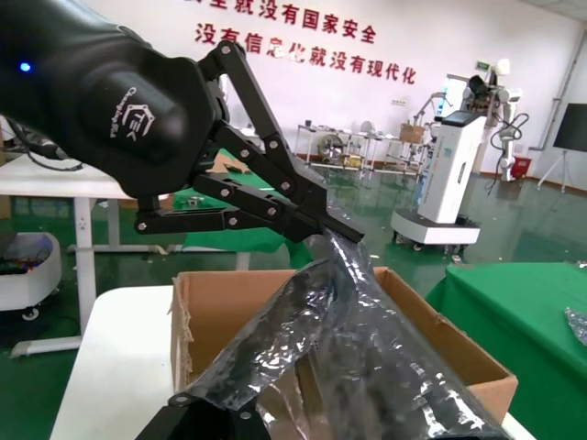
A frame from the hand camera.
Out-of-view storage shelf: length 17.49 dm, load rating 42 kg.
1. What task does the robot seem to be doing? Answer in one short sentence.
It seems to be handling a plastic bag over an open container.
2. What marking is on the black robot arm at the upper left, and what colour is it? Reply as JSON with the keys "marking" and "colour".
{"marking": "lettering and a logo", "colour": "white"}
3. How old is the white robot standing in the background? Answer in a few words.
Can't tell from the photo.
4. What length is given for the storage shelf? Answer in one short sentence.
The storage shelf's length is given as 17.49 dm.
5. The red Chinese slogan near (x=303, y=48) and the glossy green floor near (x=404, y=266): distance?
3.74 metres.
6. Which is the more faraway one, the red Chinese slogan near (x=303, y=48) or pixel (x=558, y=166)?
Pixel (x=558, y=166).
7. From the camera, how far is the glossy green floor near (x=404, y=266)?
2.80 metres.
